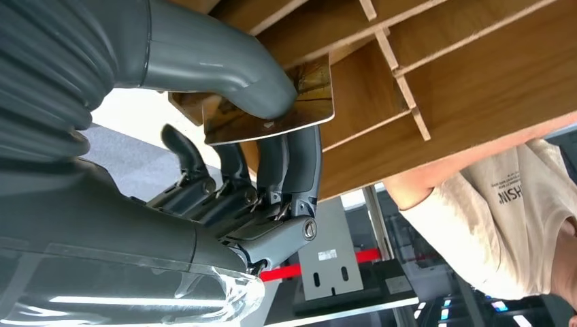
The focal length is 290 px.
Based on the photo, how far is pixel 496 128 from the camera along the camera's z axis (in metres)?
0.148

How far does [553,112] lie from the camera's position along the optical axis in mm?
138

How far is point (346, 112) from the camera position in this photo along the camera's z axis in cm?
17.4

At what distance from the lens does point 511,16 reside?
0.114 m

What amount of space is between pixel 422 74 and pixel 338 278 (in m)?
0.910

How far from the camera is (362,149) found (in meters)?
0.180

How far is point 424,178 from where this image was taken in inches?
18.61

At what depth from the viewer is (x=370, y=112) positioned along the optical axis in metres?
0.167

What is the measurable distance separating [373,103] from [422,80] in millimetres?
34

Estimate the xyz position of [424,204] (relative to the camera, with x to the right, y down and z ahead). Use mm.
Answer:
(230, 63, 490)

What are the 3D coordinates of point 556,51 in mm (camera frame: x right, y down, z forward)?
(132, -57, 143)

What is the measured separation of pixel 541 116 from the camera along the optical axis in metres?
0.140

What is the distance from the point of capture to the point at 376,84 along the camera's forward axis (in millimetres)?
169

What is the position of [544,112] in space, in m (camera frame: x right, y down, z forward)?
(0.124, -0.027, 0.140)
